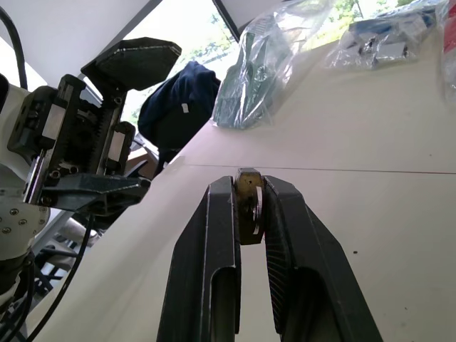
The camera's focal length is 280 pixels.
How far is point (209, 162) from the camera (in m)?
0.539
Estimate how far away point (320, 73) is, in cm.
48.7
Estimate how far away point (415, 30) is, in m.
0.371
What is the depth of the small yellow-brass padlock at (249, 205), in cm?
9.3
